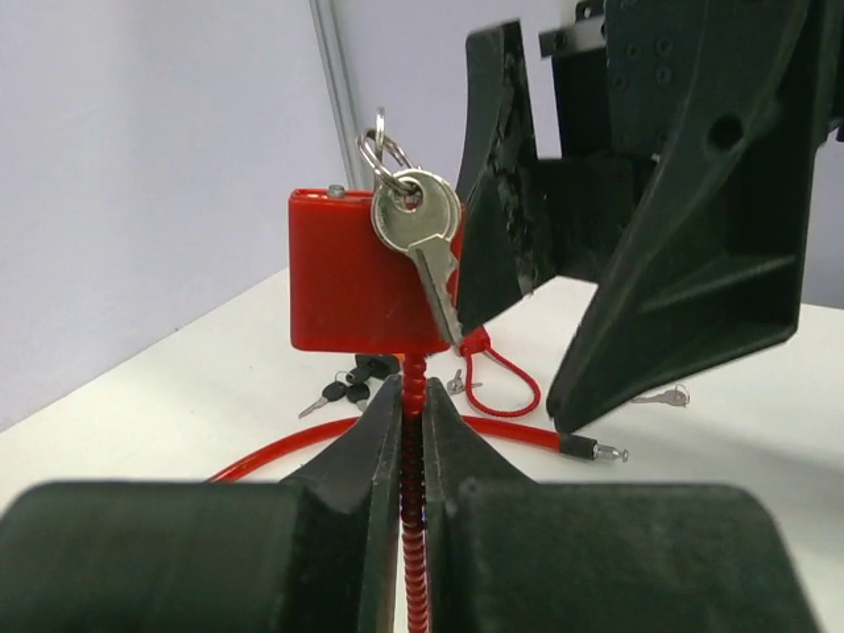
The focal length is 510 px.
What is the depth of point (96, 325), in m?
0.575
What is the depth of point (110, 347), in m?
0.591
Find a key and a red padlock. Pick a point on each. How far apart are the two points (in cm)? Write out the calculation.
Key: pixel (420, 231), depth ≈ 9.6 cm
Red padlock: pixel (359, 300), depth ≈ 9.9 cm
Offset across the image ≈ 1.7 cm
Depth offset = 9.9 - 9.6 = 0.3 cm
Straight-line distance = sqrt(offset across the image^2 + depth offset^2) = sqrt(1.7^2 + 0.3^2) = 1.7 cm
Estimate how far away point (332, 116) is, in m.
0.794
